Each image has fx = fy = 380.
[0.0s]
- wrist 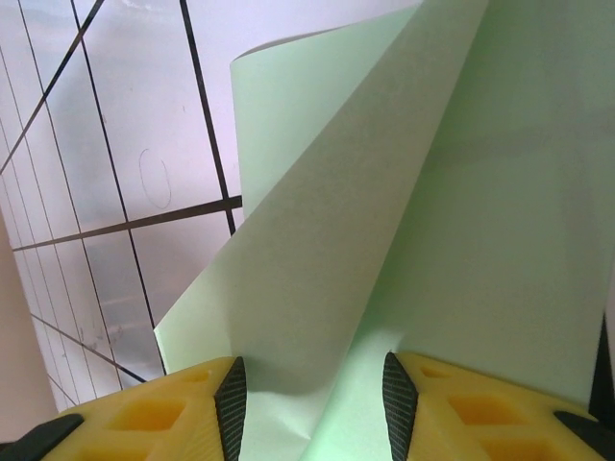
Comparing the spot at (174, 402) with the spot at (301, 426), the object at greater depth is the spot at (301, 426).
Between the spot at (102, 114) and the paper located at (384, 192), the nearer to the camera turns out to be the paper located at (384, 192).
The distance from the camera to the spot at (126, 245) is 21.1 centimetres.
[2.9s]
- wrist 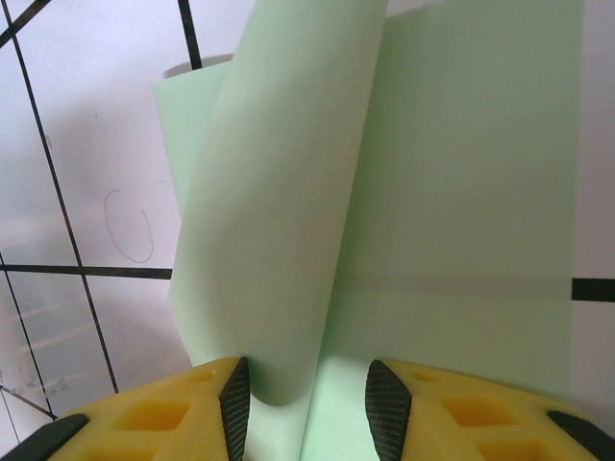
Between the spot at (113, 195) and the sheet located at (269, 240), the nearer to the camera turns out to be the sheet located at (269, 240).
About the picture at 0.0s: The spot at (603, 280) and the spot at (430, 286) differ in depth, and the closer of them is the spot at (603, 280).
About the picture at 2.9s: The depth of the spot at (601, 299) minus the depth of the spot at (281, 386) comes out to -4.6 centimetres.
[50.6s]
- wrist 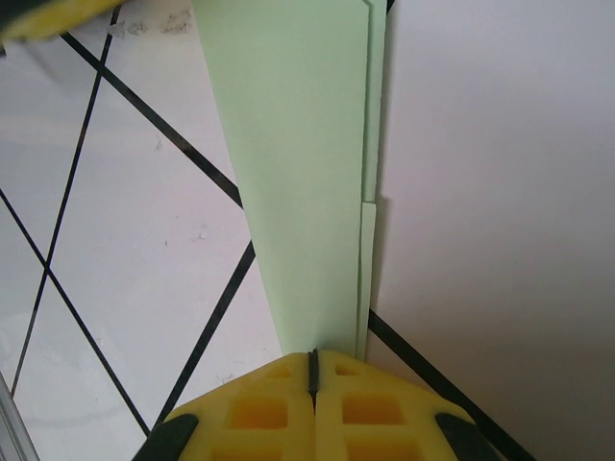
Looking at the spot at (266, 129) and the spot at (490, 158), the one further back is the spot at (266, 129).
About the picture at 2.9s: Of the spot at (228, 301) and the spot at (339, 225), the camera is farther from the spot at (228, 301).
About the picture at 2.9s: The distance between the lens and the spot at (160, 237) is 12.5 centimetres.
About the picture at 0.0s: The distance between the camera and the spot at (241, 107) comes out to 11.5 centimetres.
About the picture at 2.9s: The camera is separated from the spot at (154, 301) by 13.7 centimetres.
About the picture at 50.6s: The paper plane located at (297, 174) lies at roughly 9.4 centimetres from the camera.
